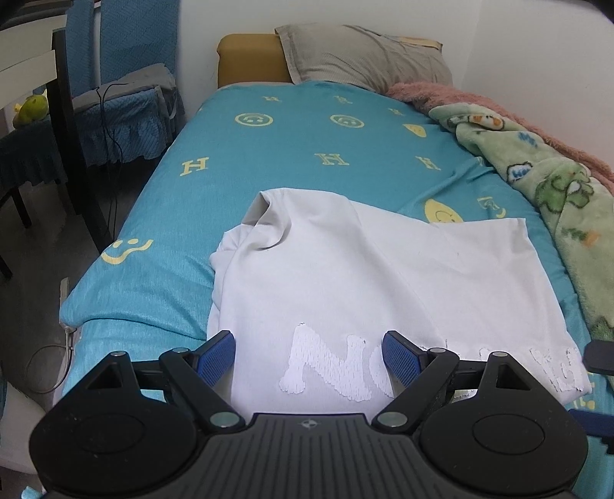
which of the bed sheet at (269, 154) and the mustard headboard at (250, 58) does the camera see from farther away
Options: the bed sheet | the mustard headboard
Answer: the mustard headboard
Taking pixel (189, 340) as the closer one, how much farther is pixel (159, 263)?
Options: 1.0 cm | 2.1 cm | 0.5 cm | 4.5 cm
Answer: 4.5 cm
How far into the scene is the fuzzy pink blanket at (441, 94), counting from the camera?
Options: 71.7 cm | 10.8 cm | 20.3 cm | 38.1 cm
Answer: 71.7 cm
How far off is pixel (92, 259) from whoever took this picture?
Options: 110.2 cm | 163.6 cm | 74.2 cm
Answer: 74.2 cm
